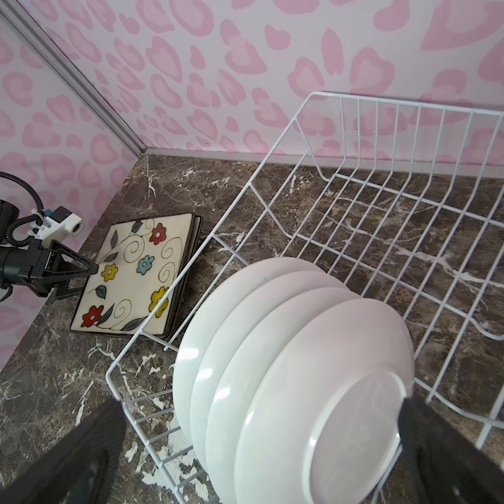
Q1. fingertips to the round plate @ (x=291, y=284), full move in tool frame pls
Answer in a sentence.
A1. Using the gripper's own axes, the move from the fingertips to the round plate @ (x=291, y=284) is 0.024 metres right, 0.034 metres down and 0.130 metres forward.

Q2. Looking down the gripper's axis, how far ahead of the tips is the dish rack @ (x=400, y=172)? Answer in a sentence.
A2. Along where the gripper points, the separation between its tips and the dish rack @ (x=400, y=172) is 0.375 metres.

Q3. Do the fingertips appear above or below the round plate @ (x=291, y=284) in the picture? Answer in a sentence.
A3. In the picture, the fingertips are below the round plate @ (x=291, y=284).

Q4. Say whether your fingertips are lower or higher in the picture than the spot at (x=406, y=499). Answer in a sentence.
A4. The fingertips are higher in the picture.

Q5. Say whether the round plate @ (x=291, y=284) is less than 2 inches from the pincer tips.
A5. No

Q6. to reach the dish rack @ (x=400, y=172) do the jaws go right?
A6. Yes

